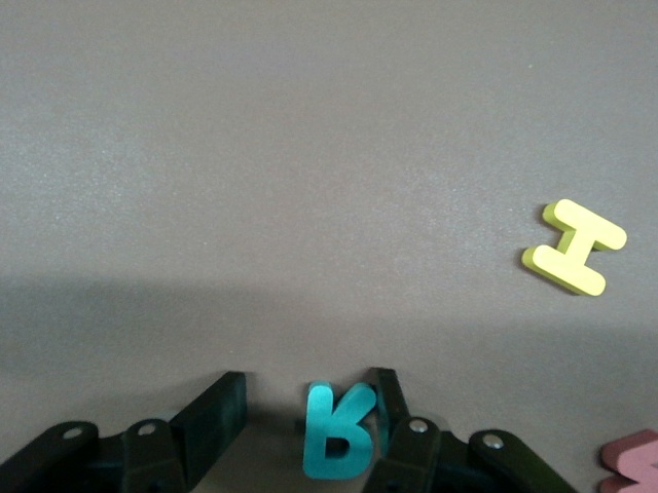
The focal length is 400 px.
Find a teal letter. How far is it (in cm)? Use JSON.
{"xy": [337, 431], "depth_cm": 14.1}
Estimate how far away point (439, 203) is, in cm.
15.8
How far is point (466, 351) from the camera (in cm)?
15.6
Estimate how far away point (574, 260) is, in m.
0.15
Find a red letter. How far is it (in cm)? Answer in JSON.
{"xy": [633, 467], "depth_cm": 15.2}
